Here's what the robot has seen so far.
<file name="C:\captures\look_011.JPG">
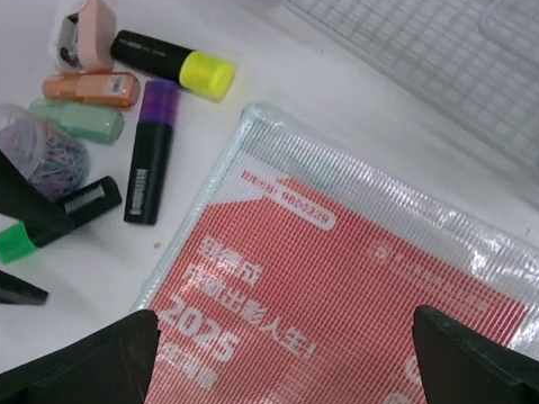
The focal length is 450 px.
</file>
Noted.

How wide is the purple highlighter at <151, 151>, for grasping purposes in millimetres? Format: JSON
{"estimate_mm": 26}
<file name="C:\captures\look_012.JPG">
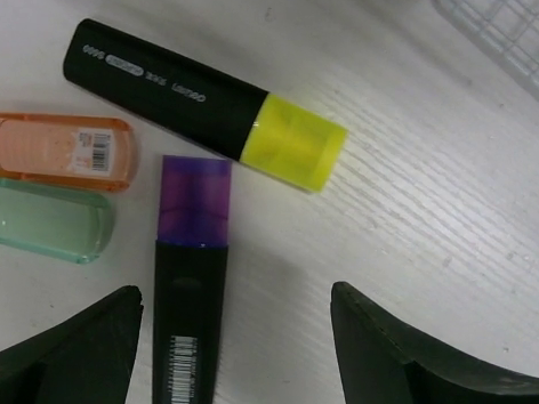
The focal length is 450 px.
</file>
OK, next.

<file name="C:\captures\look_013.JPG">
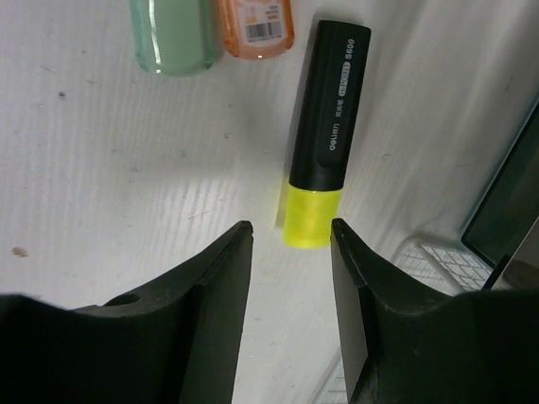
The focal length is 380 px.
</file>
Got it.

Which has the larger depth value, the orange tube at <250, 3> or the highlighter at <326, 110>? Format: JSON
{"estimate": "highlighter"}
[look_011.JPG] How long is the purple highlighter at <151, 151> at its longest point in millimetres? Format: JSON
{"estimate_mm": 106}
